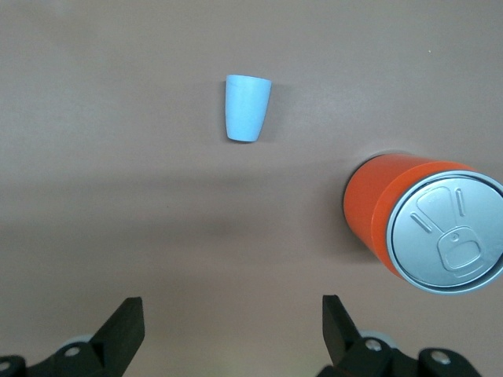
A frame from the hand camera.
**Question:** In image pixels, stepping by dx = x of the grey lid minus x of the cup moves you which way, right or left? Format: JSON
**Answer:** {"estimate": "right"}

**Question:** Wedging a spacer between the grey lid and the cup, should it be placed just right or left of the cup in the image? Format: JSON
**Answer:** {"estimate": "right"}

